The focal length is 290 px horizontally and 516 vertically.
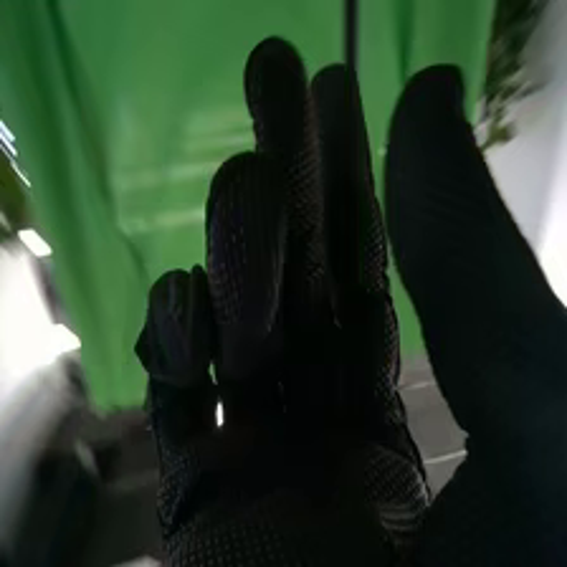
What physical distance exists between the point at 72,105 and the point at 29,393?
231.7cm

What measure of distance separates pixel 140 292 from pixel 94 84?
486 mm

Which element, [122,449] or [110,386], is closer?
[110,386]

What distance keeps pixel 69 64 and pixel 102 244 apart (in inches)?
15.15

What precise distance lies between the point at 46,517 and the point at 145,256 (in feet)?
6.93

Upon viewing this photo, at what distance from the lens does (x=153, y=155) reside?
3.707 feet

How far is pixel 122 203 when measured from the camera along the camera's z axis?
114.8 centimetres

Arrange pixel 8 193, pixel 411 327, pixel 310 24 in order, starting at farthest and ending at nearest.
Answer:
pixel 8 193 → pixel 411 327 → pixel 310 24

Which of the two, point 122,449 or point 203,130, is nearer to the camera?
point 203,130

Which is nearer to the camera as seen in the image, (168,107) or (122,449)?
(168,107)

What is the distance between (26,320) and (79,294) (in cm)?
192.9

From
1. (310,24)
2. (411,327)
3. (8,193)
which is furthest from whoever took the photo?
(8,193)

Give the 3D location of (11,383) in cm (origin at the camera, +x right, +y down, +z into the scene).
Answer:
(-228.8, 47.8, 236.3)

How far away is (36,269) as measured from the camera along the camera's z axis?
255.5 centimetres

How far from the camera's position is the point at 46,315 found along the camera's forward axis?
8.867 ft

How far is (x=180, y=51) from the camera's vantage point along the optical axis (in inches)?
41.93

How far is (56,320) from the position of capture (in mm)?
2836

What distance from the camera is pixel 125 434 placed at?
247.5 cm

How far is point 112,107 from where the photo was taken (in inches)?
41.85

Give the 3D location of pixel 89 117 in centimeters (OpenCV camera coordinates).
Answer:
(-73.6, -34.5, 106.1)

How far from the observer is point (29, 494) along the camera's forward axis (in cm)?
246.1

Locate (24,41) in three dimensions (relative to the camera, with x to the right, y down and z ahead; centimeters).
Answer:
(-88.4, -45.4, 95.9)

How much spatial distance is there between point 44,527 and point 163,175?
2.30 meters
